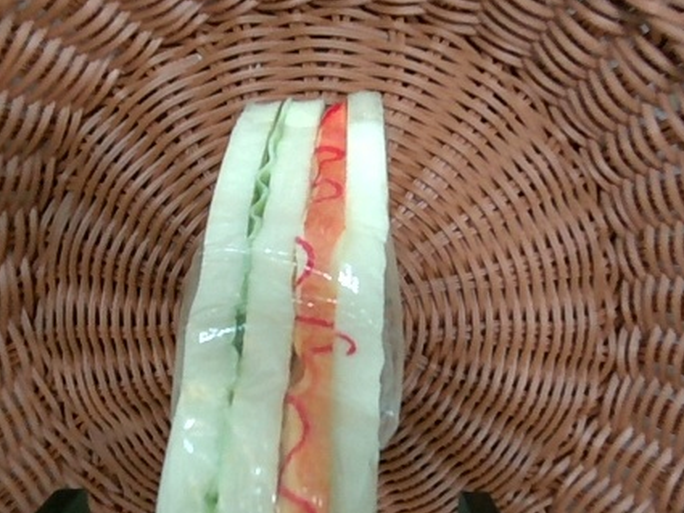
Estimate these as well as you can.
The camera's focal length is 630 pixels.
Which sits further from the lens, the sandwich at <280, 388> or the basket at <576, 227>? basket
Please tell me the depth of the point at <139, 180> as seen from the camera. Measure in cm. 22.3
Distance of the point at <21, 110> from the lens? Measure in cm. 20.3
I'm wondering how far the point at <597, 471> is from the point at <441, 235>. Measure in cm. 10.5
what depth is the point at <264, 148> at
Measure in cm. 18.6
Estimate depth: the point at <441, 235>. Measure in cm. 22.4
